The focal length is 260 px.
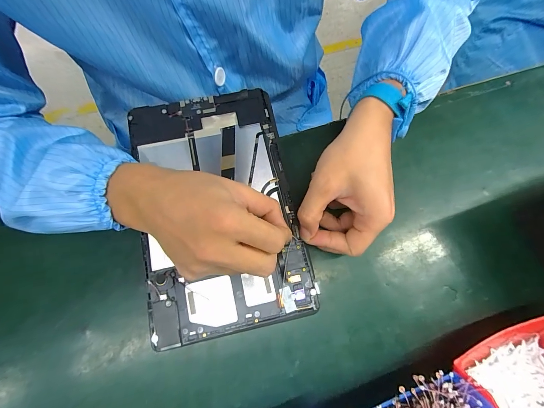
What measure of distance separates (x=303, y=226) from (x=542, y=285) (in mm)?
245

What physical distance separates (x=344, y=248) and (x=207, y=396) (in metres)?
0.182

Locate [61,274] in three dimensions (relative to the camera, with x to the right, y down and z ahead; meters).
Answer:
(-0.208, 0.069, 0.261)

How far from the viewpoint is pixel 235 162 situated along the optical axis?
277 mm

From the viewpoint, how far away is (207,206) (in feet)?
0.615

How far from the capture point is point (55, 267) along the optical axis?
262 mm

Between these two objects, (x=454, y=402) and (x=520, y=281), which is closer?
(x=454, y=402)

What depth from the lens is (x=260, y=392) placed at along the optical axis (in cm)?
24.3

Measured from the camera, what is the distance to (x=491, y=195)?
0.304 metres

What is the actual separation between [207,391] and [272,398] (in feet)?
0.196

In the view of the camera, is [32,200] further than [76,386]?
No

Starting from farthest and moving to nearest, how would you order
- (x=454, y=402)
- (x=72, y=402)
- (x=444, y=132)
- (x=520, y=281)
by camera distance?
(x=444, y=132), (x=520, y=281), (x=72, y=402), (x=454, y=402)

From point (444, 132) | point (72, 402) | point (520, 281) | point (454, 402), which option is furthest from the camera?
point (444, 132)

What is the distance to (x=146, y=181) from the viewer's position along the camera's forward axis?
0.213 m

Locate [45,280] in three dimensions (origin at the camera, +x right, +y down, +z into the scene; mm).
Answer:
(-223, 75, 260)

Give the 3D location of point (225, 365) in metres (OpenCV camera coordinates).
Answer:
(-0.044, 0.151, 0.247)

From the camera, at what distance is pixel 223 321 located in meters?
0.236

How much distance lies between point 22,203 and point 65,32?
0.518 ft

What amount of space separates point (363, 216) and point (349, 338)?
12.5 cm

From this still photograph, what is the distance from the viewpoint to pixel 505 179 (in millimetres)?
310

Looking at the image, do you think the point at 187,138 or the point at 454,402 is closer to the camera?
the point at 454,402

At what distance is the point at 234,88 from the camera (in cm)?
33.4

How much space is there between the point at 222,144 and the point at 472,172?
291 mm
